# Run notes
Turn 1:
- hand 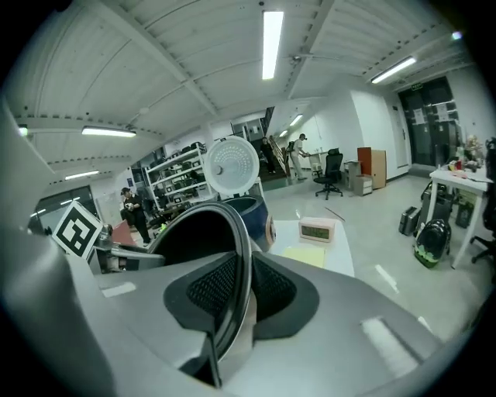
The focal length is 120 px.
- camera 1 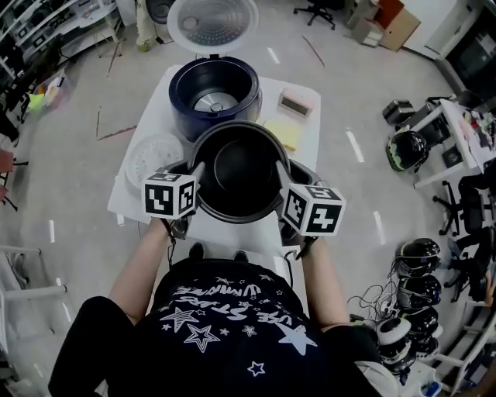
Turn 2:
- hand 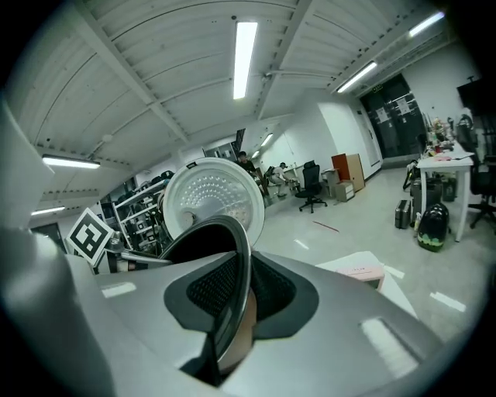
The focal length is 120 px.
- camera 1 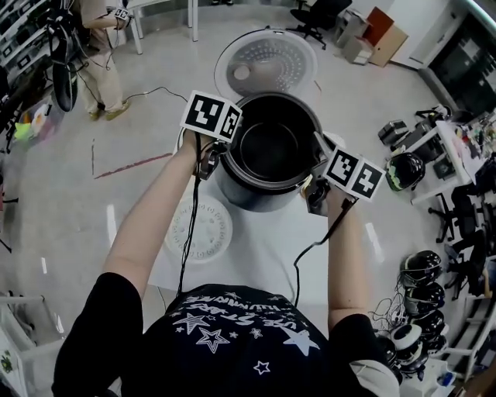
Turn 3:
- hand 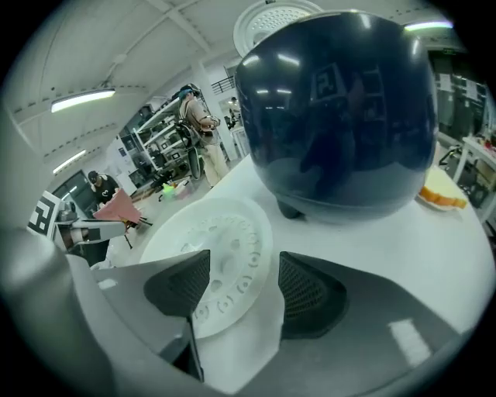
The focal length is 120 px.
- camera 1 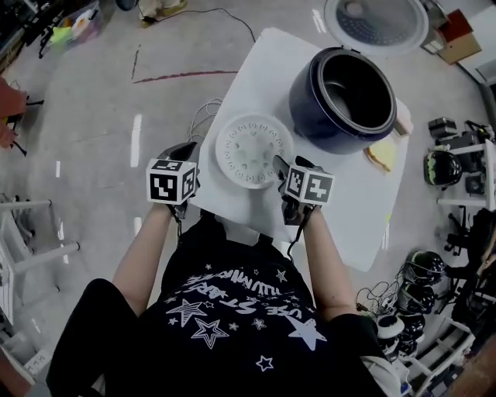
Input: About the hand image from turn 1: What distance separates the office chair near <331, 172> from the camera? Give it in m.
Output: 2.4
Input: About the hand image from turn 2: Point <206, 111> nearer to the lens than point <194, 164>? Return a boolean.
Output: False
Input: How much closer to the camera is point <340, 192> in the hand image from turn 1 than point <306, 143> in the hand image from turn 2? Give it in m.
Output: 0.9
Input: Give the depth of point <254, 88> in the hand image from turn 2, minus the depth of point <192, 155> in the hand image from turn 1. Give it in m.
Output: -1.0
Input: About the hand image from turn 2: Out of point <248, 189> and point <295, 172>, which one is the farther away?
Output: point <295, 172>
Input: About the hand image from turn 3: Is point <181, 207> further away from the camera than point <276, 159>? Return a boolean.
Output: True
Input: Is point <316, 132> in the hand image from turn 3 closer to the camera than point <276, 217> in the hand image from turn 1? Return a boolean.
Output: True
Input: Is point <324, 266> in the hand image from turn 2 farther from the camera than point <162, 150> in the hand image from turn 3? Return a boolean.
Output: False
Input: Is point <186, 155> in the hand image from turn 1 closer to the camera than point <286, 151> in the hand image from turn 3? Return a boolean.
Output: False
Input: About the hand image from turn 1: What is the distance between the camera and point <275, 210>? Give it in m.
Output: 2.6
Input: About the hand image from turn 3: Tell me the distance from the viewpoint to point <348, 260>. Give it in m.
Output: 0.1
